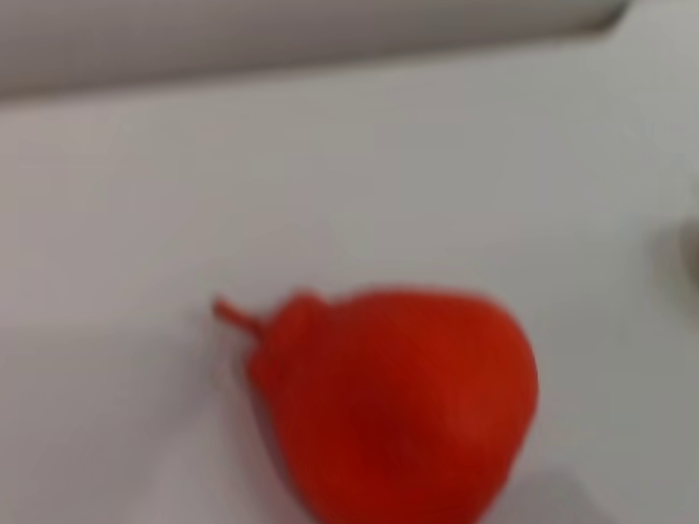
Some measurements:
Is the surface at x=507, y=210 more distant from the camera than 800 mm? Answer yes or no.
no
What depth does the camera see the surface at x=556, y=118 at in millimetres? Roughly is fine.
394 mm
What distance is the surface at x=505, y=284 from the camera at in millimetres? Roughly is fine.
333 mm
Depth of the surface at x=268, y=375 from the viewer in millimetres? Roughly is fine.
257 mm
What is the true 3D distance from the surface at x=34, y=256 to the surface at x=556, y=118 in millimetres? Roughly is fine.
239 mm
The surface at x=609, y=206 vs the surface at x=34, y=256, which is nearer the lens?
the surface at x=34, y=256
